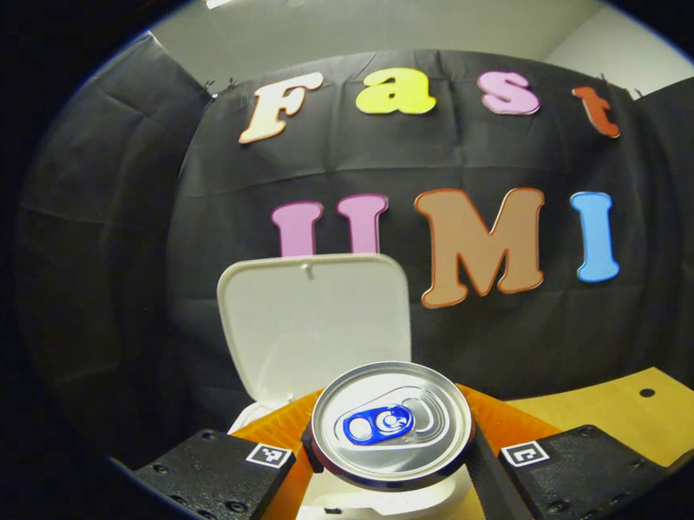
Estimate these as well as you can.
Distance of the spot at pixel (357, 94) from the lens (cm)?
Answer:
63.0 cm
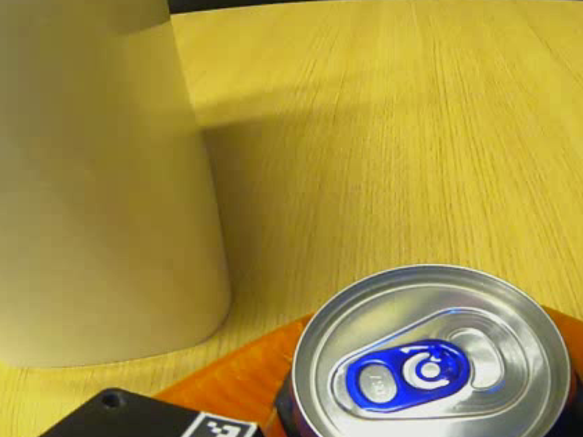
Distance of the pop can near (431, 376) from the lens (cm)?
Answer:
9.9 cm
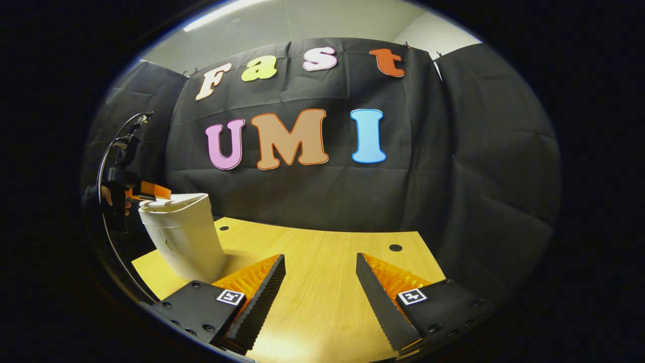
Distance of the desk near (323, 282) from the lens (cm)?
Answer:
40.8 cm
